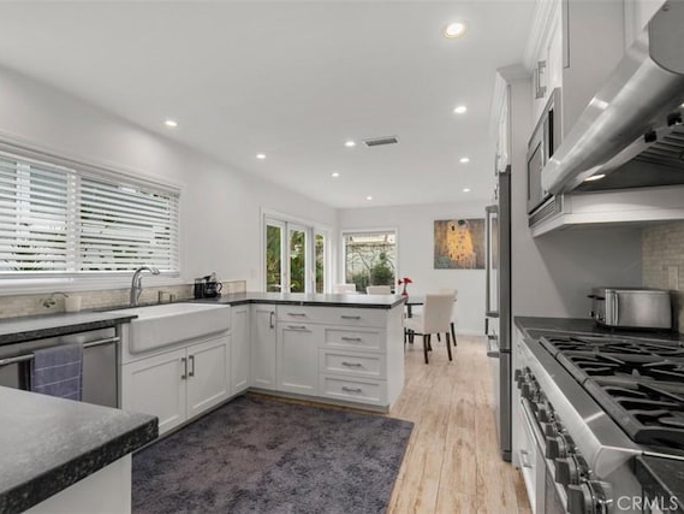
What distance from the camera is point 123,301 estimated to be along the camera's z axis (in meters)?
2.92

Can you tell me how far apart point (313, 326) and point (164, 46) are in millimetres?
2248

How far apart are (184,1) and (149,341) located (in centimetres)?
192

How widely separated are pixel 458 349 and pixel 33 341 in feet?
15.7

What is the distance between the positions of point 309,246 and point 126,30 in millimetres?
4757

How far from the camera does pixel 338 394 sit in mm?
3050

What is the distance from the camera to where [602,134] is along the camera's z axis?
0.93 meters

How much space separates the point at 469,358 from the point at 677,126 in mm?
4229

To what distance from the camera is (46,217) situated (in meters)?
2.46

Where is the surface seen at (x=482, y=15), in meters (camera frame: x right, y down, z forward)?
(0.69, -1.19, 1.76)

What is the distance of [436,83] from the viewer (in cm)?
239

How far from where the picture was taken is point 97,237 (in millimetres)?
2791

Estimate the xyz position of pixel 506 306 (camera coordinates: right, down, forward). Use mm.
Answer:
(1049, 314, 2271)

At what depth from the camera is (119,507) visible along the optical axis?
0.64 m

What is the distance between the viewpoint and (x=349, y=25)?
1834 mm

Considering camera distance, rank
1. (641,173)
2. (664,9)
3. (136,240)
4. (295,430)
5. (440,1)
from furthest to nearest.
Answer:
(136,240) > (295,430) > (440,1) > (641,173) > (664,9)

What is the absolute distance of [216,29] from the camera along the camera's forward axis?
6.13 ft

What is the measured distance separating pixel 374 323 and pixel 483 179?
3.13 m

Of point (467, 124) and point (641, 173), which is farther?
point (467, 124)

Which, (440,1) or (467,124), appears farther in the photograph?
(467,124)

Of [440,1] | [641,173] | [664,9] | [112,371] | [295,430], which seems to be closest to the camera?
[664,9]

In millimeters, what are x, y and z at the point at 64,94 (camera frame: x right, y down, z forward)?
(-1967, -1149, 2536)

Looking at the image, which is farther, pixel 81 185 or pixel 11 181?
pixel 81 185
